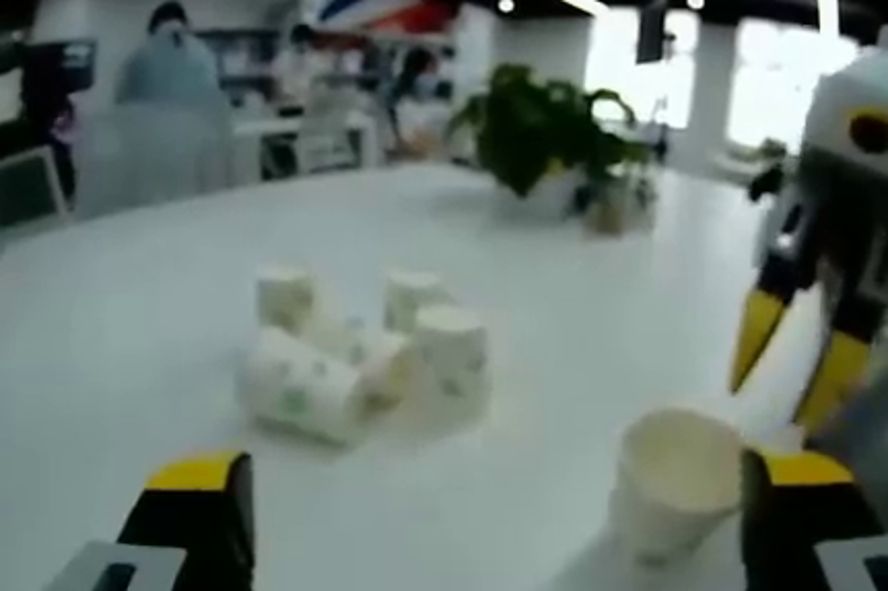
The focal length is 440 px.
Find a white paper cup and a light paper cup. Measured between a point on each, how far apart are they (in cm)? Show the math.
White paper cup: at (411, 293), depth ~ 35.1 cm
Light paper cup: at (448, 338), depth ~ 29.1 cm
Gap across the image ~ 4.4 cm
Depth gap = 35.1 - 29.1 = 6.0 cm
Distance = sqrt(gap across the image**2 + depth gap**2) = sqrt(4.4**2 + 6.0**2) = 7.4 cm
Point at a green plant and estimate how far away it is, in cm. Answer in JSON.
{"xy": [534, 128], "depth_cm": 72.9}
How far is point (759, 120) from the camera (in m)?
4.216
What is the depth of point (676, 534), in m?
0.166
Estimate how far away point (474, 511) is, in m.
0.246
